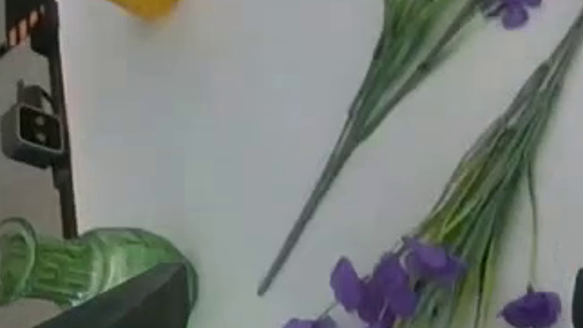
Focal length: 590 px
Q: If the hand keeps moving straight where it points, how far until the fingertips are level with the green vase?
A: About 196 millimetres
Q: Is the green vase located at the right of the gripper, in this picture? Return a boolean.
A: False
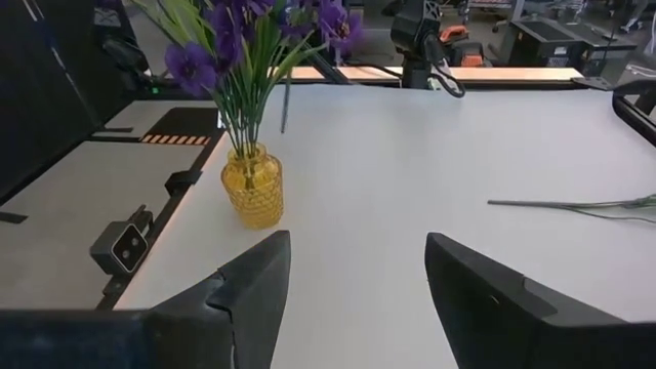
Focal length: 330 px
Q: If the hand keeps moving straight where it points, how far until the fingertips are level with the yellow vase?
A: About 274 millimetres
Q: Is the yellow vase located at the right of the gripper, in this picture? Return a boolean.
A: False
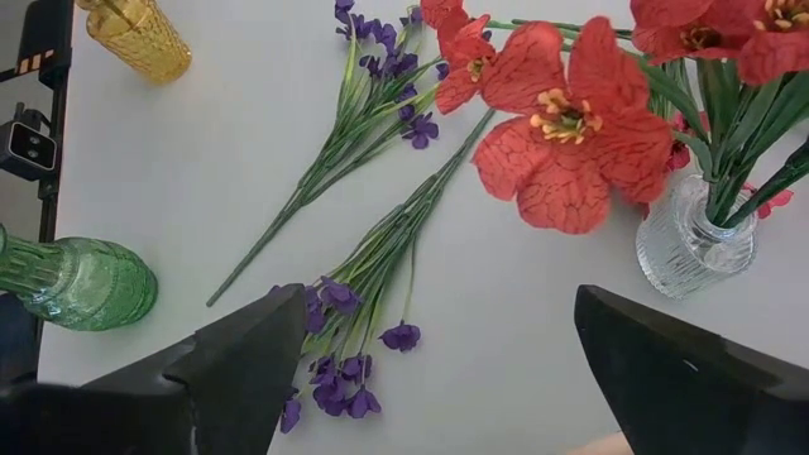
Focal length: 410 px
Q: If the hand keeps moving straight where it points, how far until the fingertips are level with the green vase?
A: About 173 millimetres
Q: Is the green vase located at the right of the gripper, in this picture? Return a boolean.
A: False
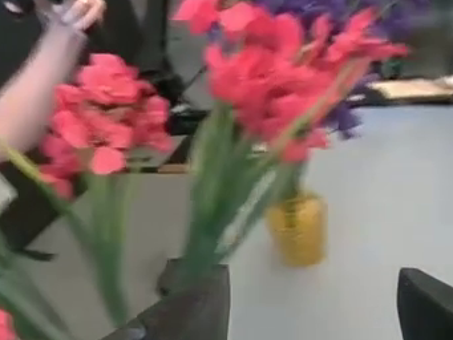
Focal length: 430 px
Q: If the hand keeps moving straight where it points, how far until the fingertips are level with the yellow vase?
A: About 384 millimetres
